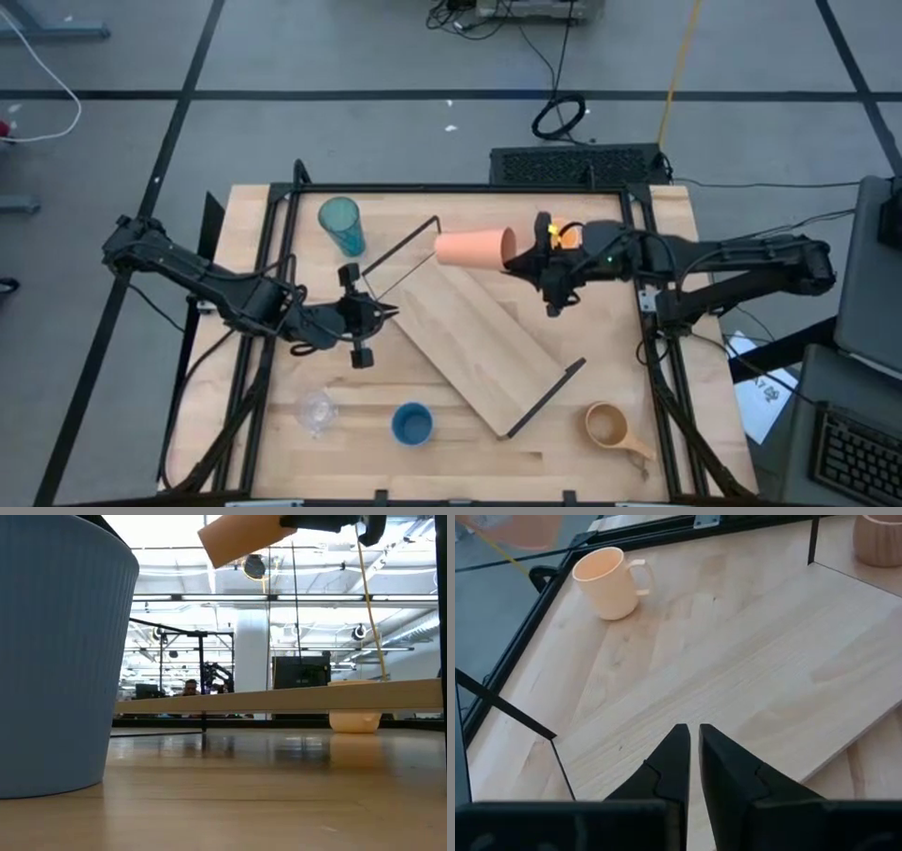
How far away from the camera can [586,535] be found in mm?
720

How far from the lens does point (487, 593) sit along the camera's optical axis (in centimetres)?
262.1

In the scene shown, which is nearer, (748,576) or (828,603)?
(828,603)

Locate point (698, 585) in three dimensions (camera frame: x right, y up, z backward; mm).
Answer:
(33, 164, -519)

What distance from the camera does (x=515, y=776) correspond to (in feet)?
1.230

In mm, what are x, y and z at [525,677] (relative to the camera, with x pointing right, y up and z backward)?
(-249, 9, -486)

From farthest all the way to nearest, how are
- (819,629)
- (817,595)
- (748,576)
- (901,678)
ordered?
(748,576)
(817,595)
(819,629)
(901,678)

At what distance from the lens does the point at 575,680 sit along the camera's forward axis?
0.452m

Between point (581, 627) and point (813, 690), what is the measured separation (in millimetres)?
393

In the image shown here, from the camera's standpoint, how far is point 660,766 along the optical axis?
0.237 ft

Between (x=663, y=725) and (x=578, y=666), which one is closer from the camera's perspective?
(x=663, y=725)

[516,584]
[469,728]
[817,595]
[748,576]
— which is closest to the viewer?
[817,595]

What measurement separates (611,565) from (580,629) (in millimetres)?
121

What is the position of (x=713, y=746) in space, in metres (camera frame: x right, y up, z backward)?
(0.010, -0.018, -0.085)

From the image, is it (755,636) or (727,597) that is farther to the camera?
(727,597)

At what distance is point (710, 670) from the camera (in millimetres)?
345

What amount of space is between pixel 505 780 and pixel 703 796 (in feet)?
0.872

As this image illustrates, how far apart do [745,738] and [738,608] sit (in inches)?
9.47

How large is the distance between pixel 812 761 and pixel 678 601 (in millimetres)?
337

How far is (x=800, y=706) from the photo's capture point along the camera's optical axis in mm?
292

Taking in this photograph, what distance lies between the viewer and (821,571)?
0.397 metres

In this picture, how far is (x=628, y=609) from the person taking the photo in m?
0.505

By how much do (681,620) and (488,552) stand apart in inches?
144.99
